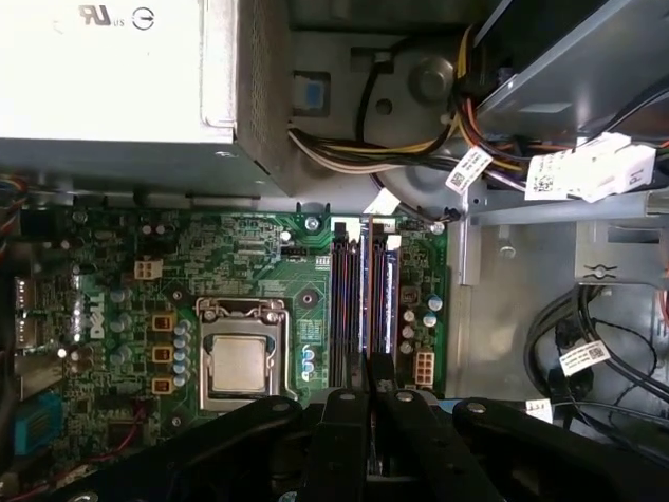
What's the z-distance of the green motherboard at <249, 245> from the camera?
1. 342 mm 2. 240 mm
2
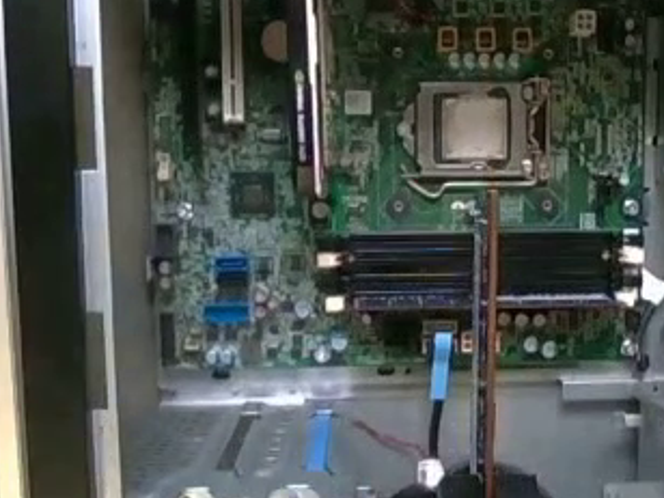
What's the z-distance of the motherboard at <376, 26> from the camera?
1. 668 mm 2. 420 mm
2
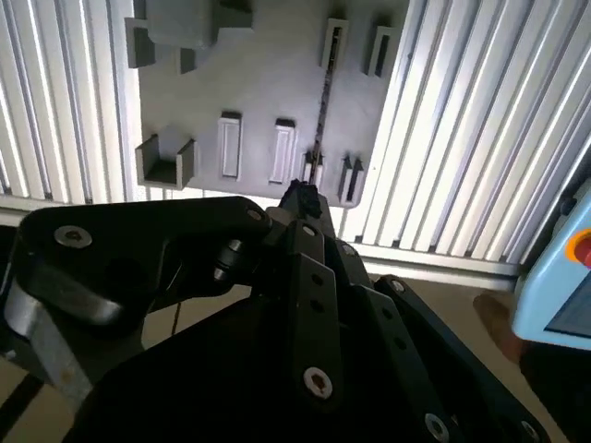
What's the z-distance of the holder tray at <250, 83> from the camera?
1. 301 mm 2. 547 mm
1
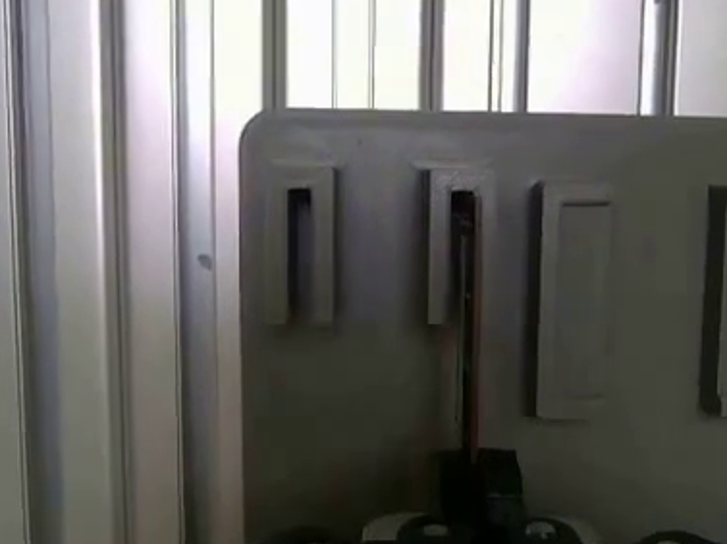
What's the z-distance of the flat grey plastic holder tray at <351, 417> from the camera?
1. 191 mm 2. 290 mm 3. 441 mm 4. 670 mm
1
